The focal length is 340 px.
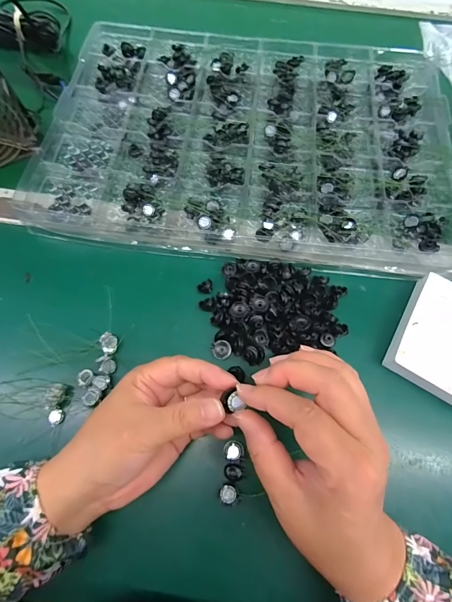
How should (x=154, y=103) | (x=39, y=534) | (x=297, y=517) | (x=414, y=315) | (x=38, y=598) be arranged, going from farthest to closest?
1. (x=154, y=103)
2. (x=414, y=315)
3. (x=38, y=598)
4. (x=39, y=534)
5. (x=297, y=517)

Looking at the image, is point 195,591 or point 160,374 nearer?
point 160,374

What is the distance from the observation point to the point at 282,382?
195 mm

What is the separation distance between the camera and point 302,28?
50.3 cm

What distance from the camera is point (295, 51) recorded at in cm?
42.5

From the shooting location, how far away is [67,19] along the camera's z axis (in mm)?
486

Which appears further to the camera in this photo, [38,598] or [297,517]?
[38,598]

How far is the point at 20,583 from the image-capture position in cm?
21.6

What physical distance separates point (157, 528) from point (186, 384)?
119 millimetres

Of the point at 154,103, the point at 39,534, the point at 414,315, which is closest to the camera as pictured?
the point at 39,534

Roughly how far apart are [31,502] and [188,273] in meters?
0.212

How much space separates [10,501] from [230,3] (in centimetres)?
67.3

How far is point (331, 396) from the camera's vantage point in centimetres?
18.3

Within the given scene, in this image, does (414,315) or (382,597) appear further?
(414,315)

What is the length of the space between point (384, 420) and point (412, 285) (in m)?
0.136

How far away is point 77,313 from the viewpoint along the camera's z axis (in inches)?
13.13

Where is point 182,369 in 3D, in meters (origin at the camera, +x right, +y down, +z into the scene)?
(-0.028, 0.045, 0.227)

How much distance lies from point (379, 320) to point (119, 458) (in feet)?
0.834

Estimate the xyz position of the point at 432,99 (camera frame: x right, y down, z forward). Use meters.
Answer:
(0.254, -0.249, 0.399)

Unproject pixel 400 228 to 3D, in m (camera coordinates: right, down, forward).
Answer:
(0.178, -0.075, 0.339)

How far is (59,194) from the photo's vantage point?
0.347 metres

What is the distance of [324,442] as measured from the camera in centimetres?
17.1

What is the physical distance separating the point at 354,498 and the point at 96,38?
1.833 feet
